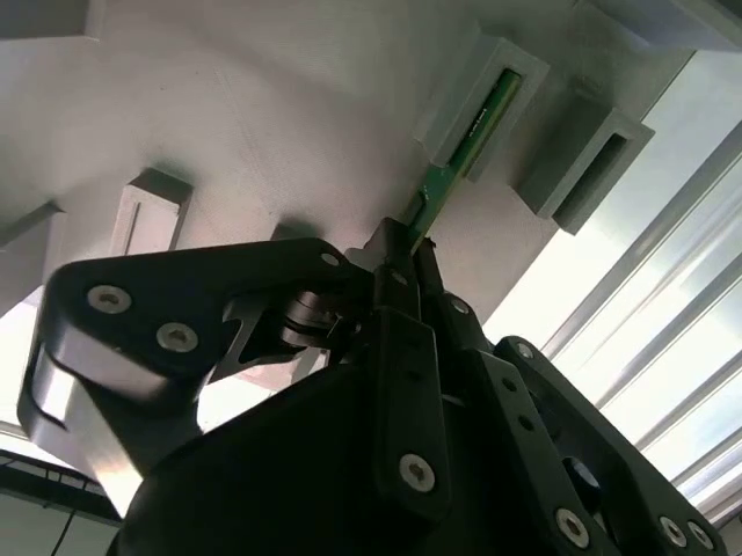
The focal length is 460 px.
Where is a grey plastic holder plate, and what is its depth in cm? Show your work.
Pixel: (485, 57)
Edge pixels: (441, 166), (514, 44)
Size in pixels = sqrt((514 - 441)^2 + (166 - 44)^2) = 142 px
Physical size ≈ 3.6 cm
Distance = focal length * physical size / size in pixels = 460 * 3.6 / 142 = 11.7 cm
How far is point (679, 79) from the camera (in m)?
0.14
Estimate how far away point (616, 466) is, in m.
0.09
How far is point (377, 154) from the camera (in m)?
0.15
